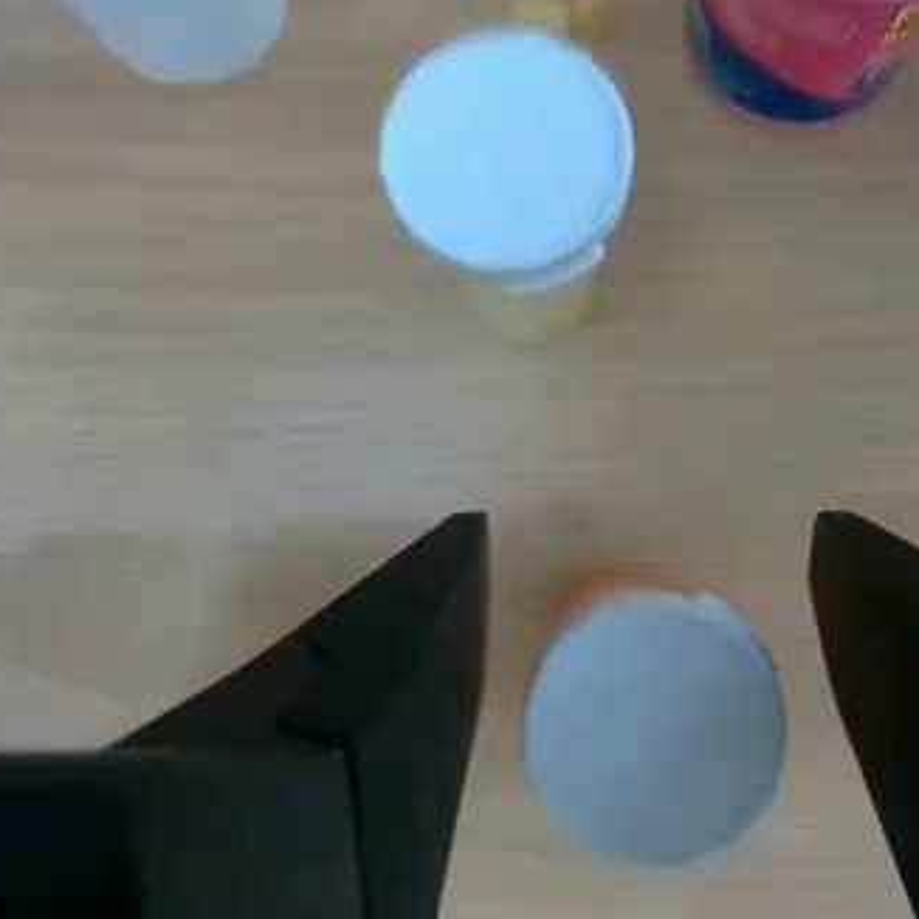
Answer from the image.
With a dark bar growing down from the image's top, would the small pale-capped bottle at x=655, y=731 stay uncovered longer than the white-capped bottle at x=511, y=153? yes
Which way would a fan aimed from the pink bottle at x=833, y=4 at the small pale-capped bottle at x=655, y=731 push the air, left or right as seen by the camera? left
Gust hitting the pink bottle at x=833, y=4 on its centre-facing side: would it move left or right in the photo? right
If fog creeps into the image from the top edge, which of the small pale-capped bottle at x=655, y=731 or the white-capped bottle at x=511, y=153 is swallowed first? the white-capped bottle
To move the small pale-capped bottle at x=655, y=731 toward the middle of the image, do I slide it right or left? left
